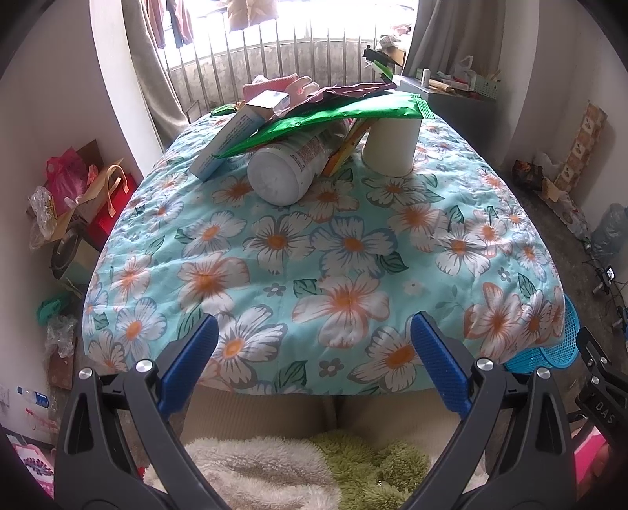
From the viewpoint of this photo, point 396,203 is 0.246 metres away.
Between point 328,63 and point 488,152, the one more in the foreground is point 488,152.
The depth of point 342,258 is 0.205 metres.
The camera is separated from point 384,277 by 0.192 metres.
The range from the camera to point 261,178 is 0.231 metres.
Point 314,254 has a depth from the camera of 0.210 metres.
